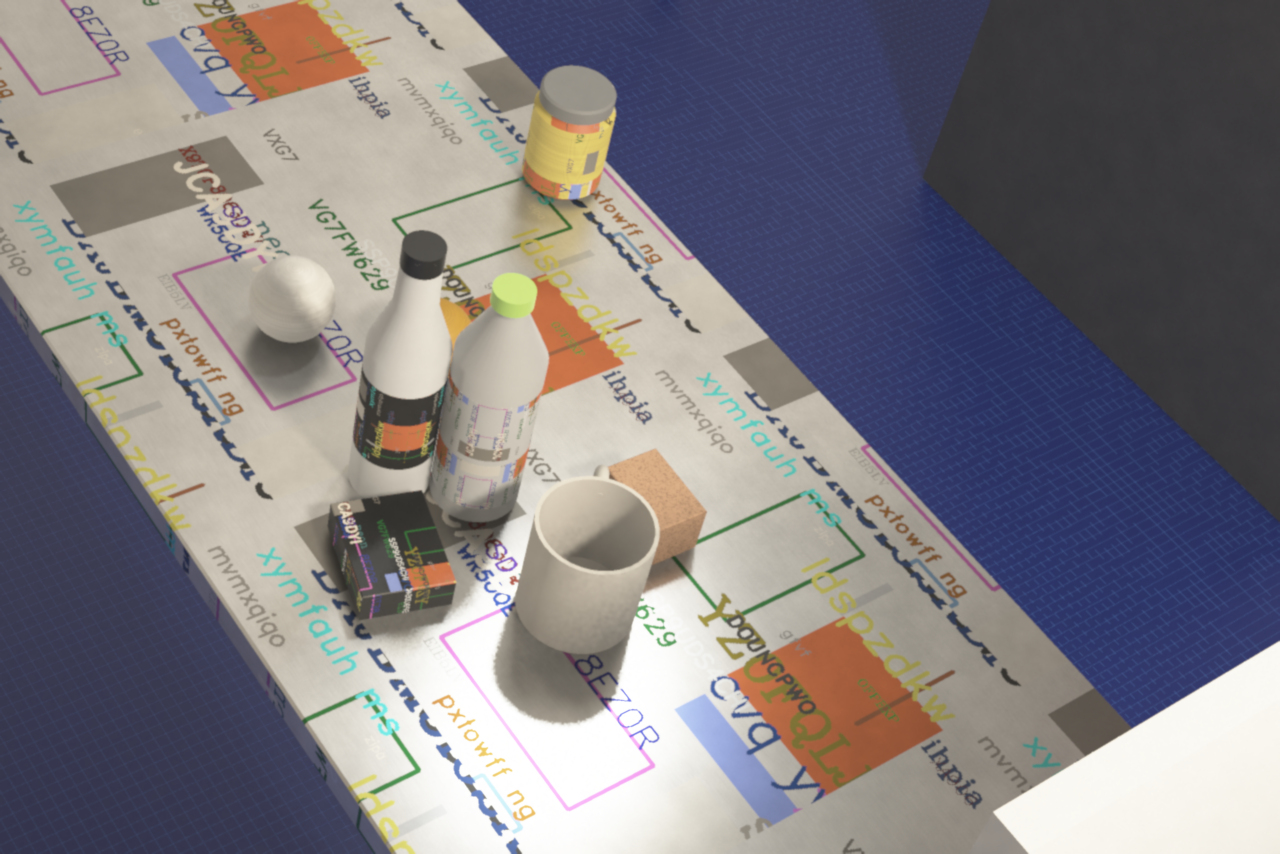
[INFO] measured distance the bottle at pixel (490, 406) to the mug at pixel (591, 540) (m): 0.13
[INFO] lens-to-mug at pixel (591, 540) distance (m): 1.48
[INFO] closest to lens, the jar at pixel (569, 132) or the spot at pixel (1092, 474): jar at pixel (569, 132)
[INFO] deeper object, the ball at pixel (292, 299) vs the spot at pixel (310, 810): spot at pixel (310, 810)
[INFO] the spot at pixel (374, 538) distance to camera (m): 1.44
